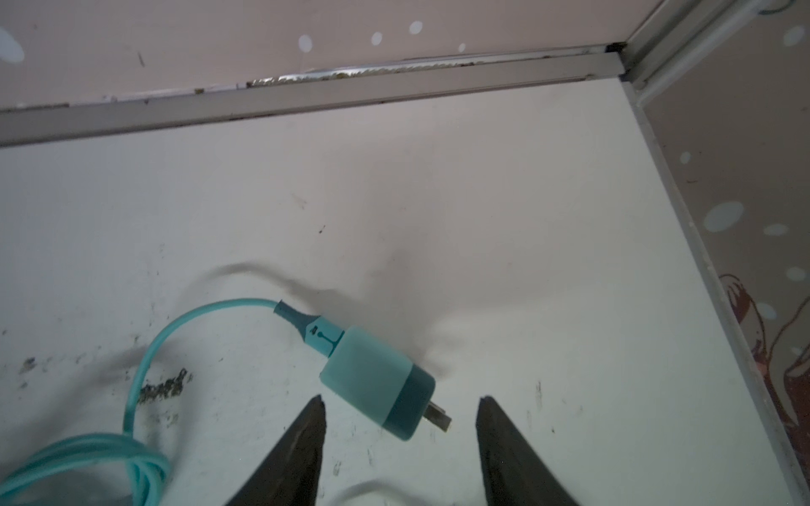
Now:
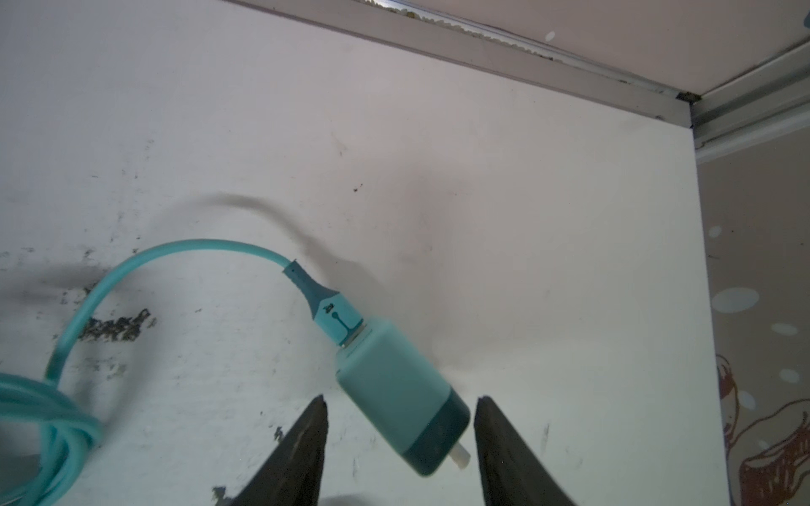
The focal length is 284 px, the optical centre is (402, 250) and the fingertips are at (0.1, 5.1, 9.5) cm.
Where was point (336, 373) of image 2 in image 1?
[320, 378]
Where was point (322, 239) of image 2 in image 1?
[302, 278]
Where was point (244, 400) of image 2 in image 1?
[269, 421]
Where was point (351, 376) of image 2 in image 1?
[329, 377]
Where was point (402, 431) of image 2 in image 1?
[378, 407]
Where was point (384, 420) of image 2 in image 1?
[364, 402]
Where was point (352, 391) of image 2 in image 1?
[335, 389]
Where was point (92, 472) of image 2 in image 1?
[169, 500]
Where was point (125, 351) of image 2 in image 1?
[175, 403]
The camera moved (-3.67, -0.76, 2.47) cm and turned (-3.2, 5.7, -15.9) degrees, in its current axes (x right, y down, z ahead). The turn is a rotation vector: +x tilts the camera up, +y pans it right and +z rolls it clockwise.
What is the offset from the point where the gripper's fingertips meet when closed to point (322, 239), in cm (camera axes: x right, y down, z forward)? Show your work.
Match in image 1: (302, 278)
Lens distortion: small
Without the rotation = (302, 278) rotated by (3.2, -5.7, 15.9) degrees = (268, 229)
Disparity in x = 268 - 322 = -54 px
Pixels from centre = 268 - 402 = -134 px
Depth = (focal length * move right - pixels from centre * move ahead) / disparity = (284 * (-3.67) - (-134) * 2.47) / (-54) = (-1042.28 - (-330.98)) / (-54) = -711.3 / (-54) = 13.2 cm
Right of the camera = (x - centre x) * depth / focal length = (322 - 402) * 13.2 / 284 = -3.7 cm
Down from the camera = (y - centre y) * depth / focal length = (239 - 250) * 13.2 / 284 = -0.5 cm
From the fingertips = (right, down, depth) - fingertips = (-3.7, -0.5, 13.2) - (0.1, 5.1, 9.5) = (-3.8, -5.6, 3.7) cm
If I closed now, would that point be between the fingertips? no
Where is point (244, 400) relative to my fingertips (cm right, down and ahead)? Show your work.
Match in image 1: (269, 421)
Lens distortion: small
Without the rotation = (269, 421) rotated by (3.2, -5.7, 15.9) degrees = (195, 362)
Disparity in x = 195 - 244 = -49 px
Pixels from centre = 195 - 402 = -207 px
Depth = (focal length * move right - pixels from centre * move ahead) / disparity = (284 * (-3.67) - (-207) * 2.47) / (-49) = (-1042.28 - (-511.29)) / (-49) = -530.99 / (-49) = 10.8 cm
Right of the camera: about -6.0 cm
Down from the camera: about 5.3 cm
From the fingertips = (right, down, depth) - fingertips = (-6.0, 5.3, 10.8) - (0.1, 5.1, 9.5) = (-6.1, 0.2, 1.3) cm
If I closed now, would that point be between the fingertips? no
